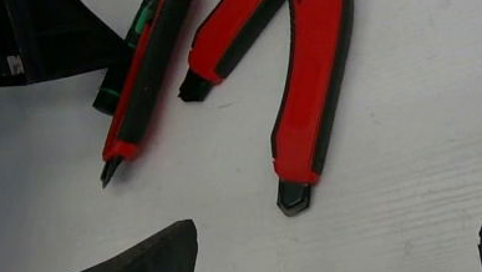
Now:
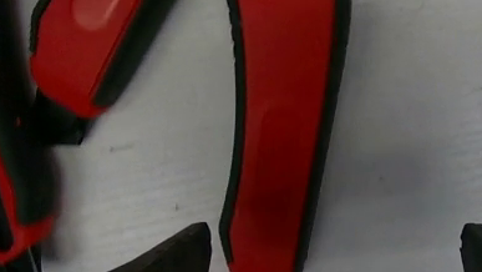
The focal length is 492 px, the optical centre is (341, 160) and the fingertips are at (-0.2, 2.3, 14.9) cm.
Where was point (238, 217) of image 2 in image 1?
[281, 127]
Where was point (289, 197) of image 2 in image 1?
[312, 111]
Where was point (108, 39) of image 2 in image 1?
[230, 36]
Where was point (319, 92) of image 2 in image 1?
[332, 50]
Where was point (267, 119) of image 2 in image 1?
[303, 64]
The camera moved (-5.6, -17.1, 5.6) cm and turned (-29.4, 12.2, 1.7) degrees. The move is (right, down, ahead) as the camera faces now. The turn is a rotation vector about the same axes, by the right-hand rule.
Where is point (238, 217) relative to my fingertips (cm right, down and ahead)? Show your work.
Match in image 1: (281, 127)
Lens distortion: small
Corrected for the turn = (281, 127) rotated by (29.4, -12.2, -1.7) degrees = (138, -170)
Parallax in y = -170 − 217 = -387 px
Pixels from centre = -170 − 160 = -330 px
Depth = (focal length × move down − pixels from centre × move ahead) ÷ parallax = (492 × (-17.1) − (-330) × 5.6) ÷ (-387) = (-8413.2 − (-1848)) ÷ (-387) = -6565.2 ÷ (-387) = 17.0 cm
Right of the camera = (x − centre x) × depth ÷ focal length = (238 − 341) × 17.0 ÷ 492 = -3.6 cm
Down from the camera = (y − centre y) × depth ÷ focal length = (217 − 160) × 17.0 ÷ 492 = 2.0 cm
Offset = (right, down, depth) − fingertips = (-3.6, 2.0, 17.0) − (-0.2, 2.3, 14.9) = (-3.4, -0.3, 2.1) cm
Would the fingertips close on that exact spot? no
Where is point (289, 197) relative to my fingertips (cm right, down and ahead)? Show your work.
Match in image 1: (312, 111)
Lens distortion: small
Corrected for the turn = (312, 111) rotated by (29.4, -12.2, -1.7) degrees = (176, -193)
Parallax in y = -193 − 197 = -390 px
Pixels from centre = -193 − 160 = -353 px
Depth = (focal length × move down − pixels from centre × move ahead) ÷ parallax = (492 × (-17.1) − (-353) × 5.6) ÷ (-390) = (-8413.2 − (-1976.8)) ÷ (-390) = -6436.4 ÷ (-390) = 16.5 cm
Right of the camera = (x − centre x) × depth ÷ focal length = (289 − 341) × 16.5 ÷ 492 = -1.7 cm
Down from the camera = (y − centre y) × depth ÷ focal length = (197 − 160) × 16.5 ÷ 492 = 1.2 cm
Offset = (right, down, depth) − fingertips = (-1.7, 1.2, 16.5) − (-0.2, 2.3, 14.9) = (-1.5, -1.1, 1.6) cm
Would the fingertips close on that exact spot? no
